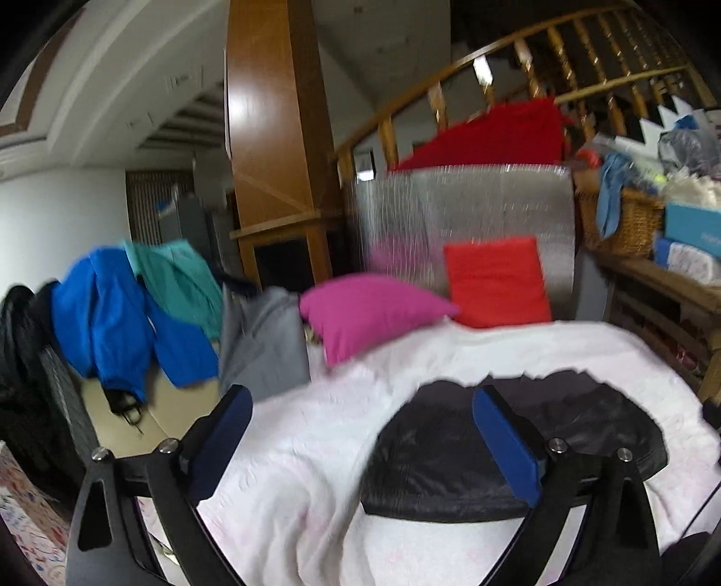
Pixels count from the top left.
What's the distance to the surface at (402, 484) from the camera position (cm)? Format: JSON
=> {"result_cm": 33.6}
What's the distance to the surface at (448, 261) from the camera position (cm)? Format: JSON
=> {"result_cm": 109.7}
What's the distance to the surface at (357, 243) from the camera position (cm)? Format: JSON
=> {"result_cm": 123.2}
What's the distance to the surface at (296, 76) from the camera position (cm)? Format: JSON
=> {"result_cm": 85.4}
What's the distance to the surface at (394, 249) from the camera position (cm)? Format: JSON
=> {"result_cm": 119.9}
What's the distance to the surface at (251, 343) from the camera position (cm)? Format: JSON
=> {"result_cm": 77.9}
